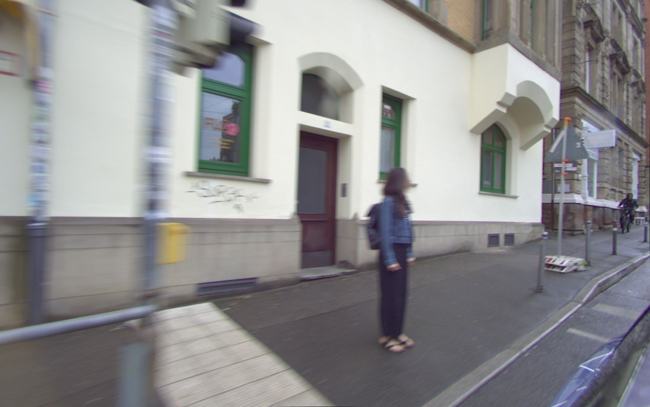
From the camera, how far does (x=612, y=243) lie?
10807 mm

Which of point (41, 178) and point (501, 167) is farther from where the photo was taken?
point (501, 167)

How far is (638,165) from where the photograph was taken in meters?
21.0

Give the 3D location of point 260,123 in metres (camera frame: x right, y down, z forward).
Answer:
(-0.87, -1.05, 4.85)

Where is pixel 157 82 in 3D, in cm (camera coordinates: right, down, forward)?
(-80, -56, 166)

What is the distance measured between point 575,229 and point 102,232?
1529 centimetres

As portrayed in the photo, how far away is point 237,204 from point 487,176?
8.45 metres

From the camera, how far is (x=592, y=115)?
14298 mm

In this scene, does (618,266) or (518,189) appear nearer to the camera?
(618,266)

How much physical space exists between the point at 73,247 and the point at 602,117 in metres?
19.5

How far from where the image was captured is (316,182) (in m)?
7.16

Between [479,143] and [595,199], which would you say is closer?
[479,143]

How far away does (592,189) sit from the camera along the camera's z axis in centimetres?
1606

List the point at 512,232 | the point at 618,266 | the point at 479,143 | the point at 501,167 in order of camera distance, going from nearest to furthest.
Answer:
the point at 618,266, the point at 479,143, the point at 512,232, the point at 501,167

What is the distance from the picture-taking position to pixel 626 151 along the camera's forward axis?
61.0 feet

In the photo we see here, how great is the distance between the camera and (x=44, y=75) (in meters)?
3.17

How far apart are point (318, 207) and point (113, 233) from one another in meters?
4.14

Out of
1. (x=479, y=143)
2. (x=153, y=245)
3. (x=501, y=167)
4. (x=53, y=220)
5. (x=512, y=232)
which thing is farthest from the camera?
(x=501, y=167)

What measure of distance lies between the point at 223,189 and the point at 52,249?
185 centimetres

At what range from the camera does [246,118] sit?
493 cm

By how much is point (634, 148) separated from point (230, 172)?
78.3 ft

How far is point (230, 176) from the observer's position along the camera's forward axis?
14.4ft

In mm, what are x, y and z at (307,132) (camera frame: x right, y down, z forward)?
(-218, -1112, 5803)
